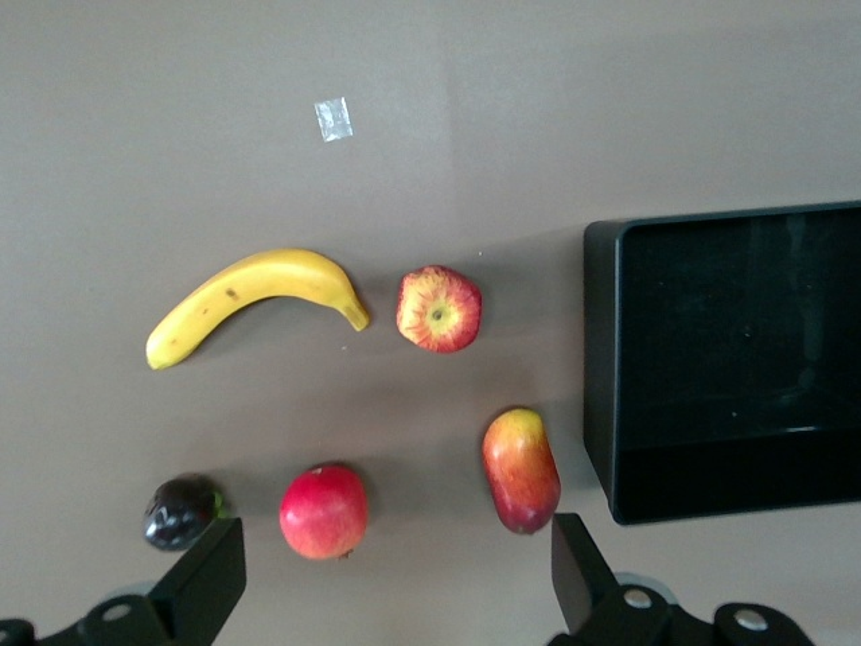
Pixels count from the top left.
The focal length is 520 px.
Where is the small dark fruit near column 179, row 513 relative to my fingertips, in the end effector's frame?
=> 0.215 metres to the left, then 0.125 metres down, then 0.281 metres forward
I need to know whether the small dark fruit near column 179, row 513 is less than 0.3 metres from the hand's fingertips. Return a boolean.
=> False
